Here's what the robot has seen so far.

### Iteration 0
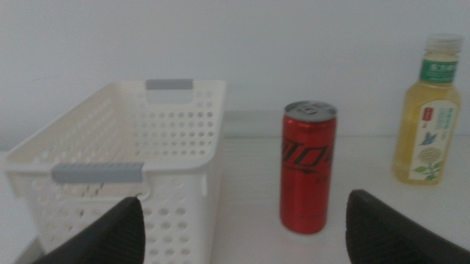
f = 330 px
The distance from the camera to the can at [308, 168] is 13.4 in.
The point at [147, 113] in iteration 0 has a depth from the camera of 20.2 in.
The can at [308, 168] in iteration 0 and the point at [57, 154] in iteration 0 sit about 10.1 in from each other.

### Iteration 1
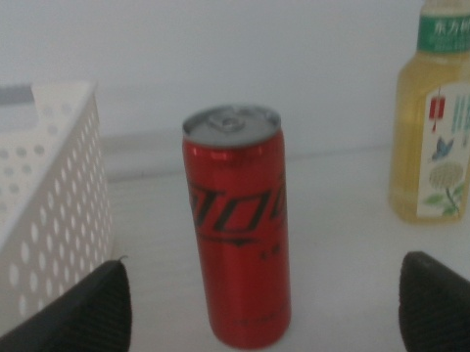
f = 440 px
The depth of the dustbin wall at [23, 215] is 7.3 in.
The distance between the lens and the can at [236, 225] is 9.1 in.

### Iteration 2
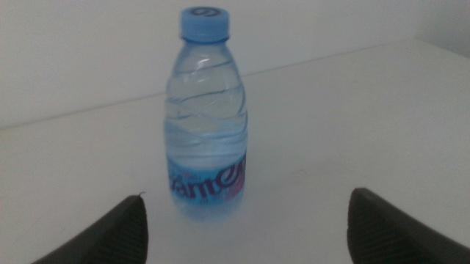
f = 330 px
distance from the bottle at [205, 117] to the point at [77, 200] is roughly 5.9 in
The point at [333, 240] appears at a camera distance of 10.6 in.

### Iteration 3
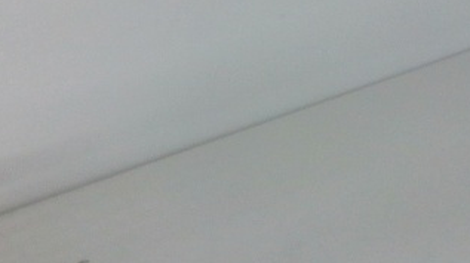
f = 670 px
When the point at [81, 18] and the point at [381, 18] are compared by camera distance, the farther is the point at [381, 18].
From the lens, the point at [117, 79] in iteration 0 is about 24.0 in away.
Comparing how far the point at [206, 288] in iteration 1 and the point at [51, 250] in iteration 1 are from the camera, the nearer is the point at [51, 250] in iteration 1.
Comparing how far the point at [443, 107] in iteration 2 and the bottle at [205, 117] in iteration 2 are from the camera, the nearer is the bottle at [205, 117] in iteration 2.
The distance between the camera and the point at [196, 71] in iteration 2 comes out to 8.5 in.
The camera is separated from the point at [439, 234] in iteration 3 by 20.2 in.
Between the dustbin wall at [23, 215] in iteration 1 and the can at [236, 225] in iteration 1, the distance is 3.9 in.
